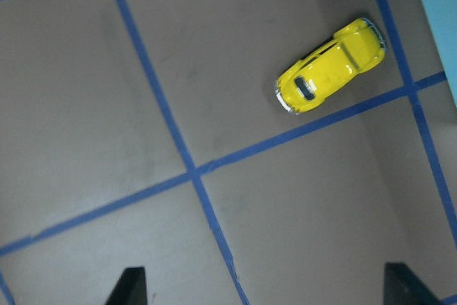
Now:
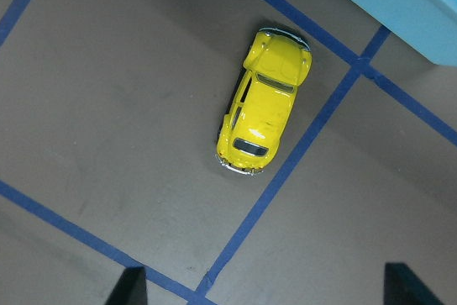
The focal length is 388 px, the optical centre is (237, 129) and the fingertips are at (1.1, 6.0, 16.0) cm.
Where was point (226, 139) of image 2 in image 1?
[290, 75]
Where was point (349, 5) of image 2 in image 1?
[430, 43]
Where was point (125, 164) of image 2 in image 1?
[212, 48]
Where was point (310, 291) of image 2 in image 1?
[271, 225]
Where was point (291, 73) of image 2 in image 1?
[363, 58]
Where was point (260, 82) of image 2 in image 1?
[341, 49]
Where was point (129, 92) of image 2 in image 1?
[248, 2]
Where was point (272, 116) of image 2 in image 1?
[334, 75]
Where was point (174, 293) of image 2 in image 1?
[182, 159]
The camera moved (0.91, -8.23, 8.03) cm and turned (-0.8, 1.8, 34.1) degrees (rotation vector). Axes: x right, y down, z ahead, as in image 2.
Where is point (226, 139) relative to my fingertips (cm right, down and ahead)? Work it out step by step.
Match in image 1: (290, 75)
Lens distortion: small
Corrected for the turn = (290, 75) rotated by (0.8, -1.8, -34.1) degrees = (238, 53)
Parallax in y = 53 − 139 = -86 px
Pixels from centre = 53 − 129 = -76 px
Depth = (focal length × move down − pixels from centre × move ahead) ÷ parallax = (388 × (-8.23) − (-76) × 8.03) ÷ (-86) = (-3193.24 − (-610.28)) ÷ (-86) = -2582.96 ÷ (-86) = 30.0 cm
Right of the camera = (x − centre x) × depth ÷ focal length = (226 − 237) × 30.0 ÷ 388 = -0.9 cm
Down from the camera = (y − centre y) × depth ÷ focal length = (139 − 129) × 30.0 ÷ 388 = 0.8 cm
From the fingertips = (right, down, depth) − fingertips = (-0.9, 0.8, 30.0) − (1.1, 6.0, 16.0) = (-2.0, -5.2, 14.0) cm
Between the fingers? no
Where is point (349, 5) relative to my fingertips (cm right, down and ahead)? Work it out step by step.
Match in image 1: (430, 43)
Lens distortion: small
Corrected for the turn = (430, 43) rotated by (0.8, -1.8, -34.1) degrees = (335, -51)
Parallax in y = -51 − 5 = -56 px
Pixels from centre = -51 − 129 = -180 px
Depth = (focal length × move down − pixels from centre × move ahead) ÷ parallax = (388 × (-8.23) − (-180) × 8.03) ÷ (-56) = (-3193.24 − (-1445.4)) ÷ (-56) = -1747.84 ÷ (-56) = 31.2 cm
Right of the camera = (x − centre x) × depth ÷ focal length = (349 − 237) × 31.2 ÷ 388 = 9.0 cm
Down from the camera = (y − centre y) × depth ÷ focal length = (5 − 129) × 31.2 ÷ 388 = -10.0 cm
From the fingertips = (right, down, depth) − fingertips = (9.0, -10.0, 31.2) − (1.1, 6.0, 16.0) = (7.9, -16.0, 15.2) cm
Between the fingers? no
